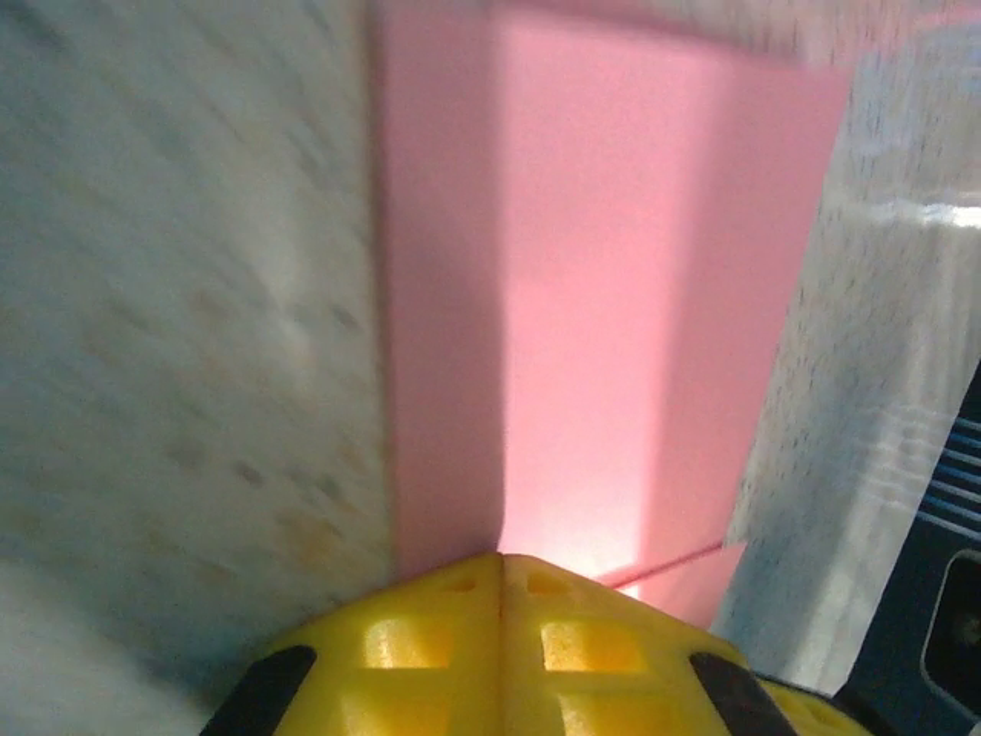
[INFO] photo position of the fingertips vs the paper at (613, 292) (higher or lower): lower
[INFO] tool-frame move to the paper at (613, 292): right by 17 mm, up by 41 mm, forward by 20 mm
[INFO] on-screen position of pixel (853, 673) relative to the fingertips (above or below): below
